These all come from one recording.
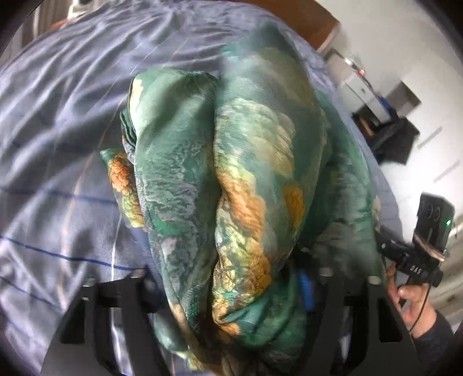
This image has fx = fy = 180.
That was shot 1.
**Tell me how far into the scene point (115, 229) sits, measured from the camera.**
0.12 meters

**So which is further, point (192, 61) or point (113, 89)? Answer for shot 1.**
point (192, 61)

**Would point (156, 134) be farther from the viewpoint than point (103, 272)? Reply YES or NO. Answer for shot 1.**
NO

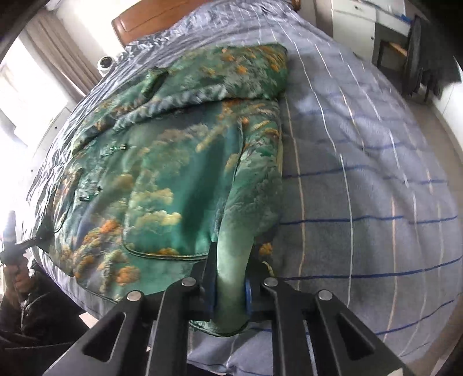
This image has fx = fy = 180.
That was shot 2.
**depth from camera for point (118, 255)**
0.15 meters

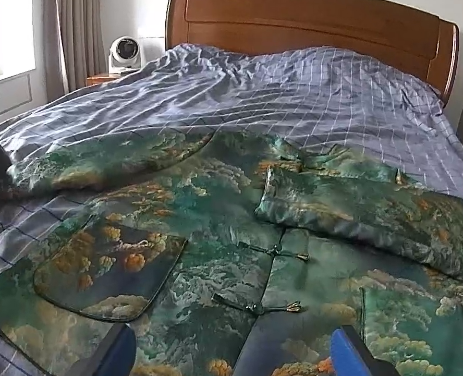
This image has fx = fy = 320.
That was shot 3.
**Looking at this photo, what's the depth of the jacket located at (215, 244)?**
0.36 meters

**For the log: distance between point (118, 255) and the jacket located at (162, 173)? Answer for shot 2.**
0.10 meters

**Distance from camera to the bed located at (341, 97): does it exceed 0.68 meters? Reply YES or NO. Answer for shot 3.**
YES

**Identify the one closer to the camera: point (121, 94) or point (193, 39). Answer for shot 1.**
point (121, 94)

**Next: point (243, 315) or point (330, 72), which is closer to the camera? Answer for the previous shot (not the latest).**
point (243, 315)

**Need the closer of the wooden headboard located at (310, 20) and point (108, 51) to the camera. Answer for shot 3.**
the wooden headboard located at (310, 20)

